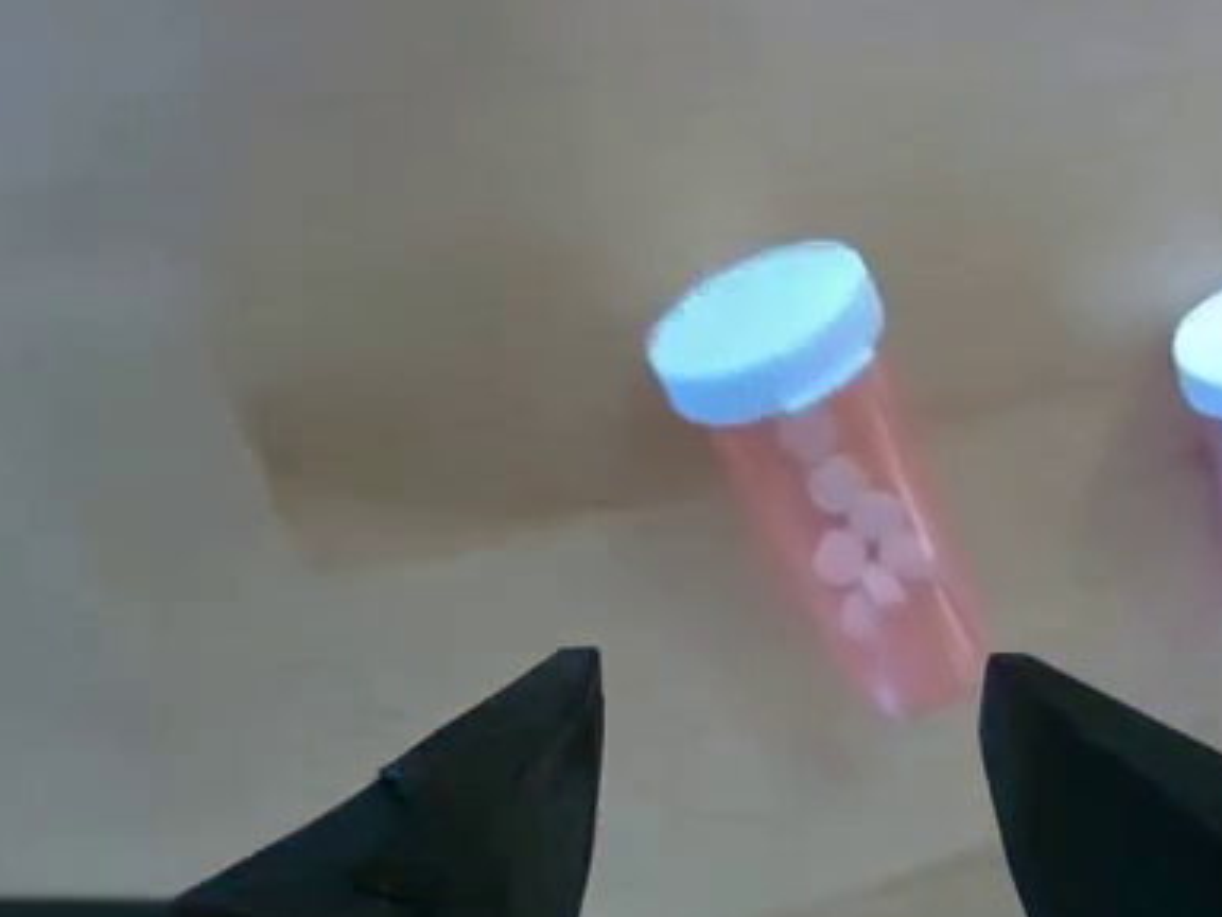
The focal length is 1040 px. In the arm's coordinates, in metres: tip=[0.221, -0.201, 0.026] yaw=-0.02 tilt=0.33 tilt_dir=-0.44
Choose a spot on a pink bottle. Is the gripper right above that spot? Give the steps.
Pink bottle: at (743, 370)
Spot straight below the gripper: (655, 452)
Gap right in the picture ~ 0.007 m
Gap up in the picture ~ 0.021 m
Picture right, in the arm's axes = (cos(yaw), sin(yaw)) = (cos(-0.02), sin(-0.02)) = (1.000, -0.020)
Picture up, in the arm's axes = (-sin(yaw), cos(yaw)) = (0.020, 1.000)
Move = gap right * picture right + gap up * picture up = 0.007 * (1.000, -0.020) + 0.021 * (0.020, 1.000) = (0.007, 0.021) m
Goal = tip + move = (0.221, -0.201) + (0.007, 0.021) = (0.228, -0.180) m
Distance to move = sqrt(0.007**2 + 0.021**2) = 0.022 m
Lined up (within 0.02 m)? 0.022 >= 0.02, so no
